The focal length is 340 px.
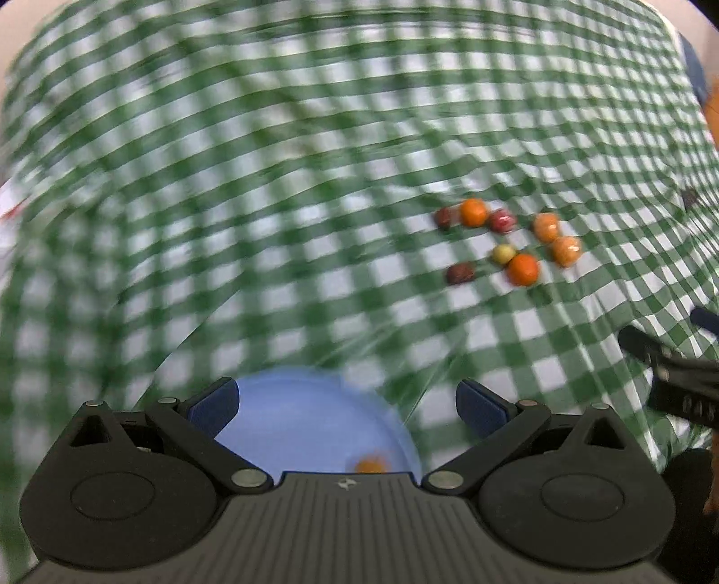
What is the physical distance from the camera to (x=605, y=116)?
445 mm

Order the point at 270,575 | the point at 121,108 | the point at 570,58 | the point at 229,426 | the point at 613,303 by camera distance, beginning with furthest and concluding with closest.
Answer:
the point at 570,58 > the point at 121,108 > the point at 613,303 > the point at 229,426 > the point at 270,575

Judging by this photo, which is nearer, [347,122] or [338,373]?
[338,373]

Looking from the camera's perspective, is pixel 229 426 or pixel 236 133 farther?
pixel 236 133

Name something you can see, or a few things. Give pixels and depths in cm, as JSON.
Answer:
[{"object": "green-checked tablecloth", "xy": [270, 202], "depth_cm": 42.9}, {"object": "light blue plate", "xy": [292, 418], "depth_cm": 26.5}]

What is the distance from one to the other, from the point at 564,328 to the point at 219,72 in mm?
529

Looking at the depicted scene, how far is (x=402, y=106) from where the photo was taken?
0.449 m

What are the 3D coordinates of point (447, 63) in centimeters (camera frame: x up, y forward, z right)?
(38.1, 42.4, 15.8)

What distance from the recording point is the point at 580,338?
0.288 metres

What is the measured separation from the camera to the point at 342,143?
0.431 metres

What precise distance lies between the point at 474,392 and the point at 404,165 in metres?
0.396

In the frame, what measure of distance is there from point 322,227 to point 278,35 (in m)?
0.295

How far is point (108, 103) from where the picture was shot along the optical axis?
314 millimetres

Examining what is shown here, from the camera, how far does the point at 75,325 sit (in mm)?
274

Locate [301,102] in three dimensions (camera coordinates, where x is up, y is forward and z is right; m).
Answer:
(0.268, 0.395, -0.065)

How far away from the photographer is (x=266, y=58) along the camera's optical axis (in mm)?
362

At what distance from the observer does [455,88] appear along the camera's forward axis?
44.5 cm

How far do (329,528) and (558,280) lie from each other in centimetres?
38.4
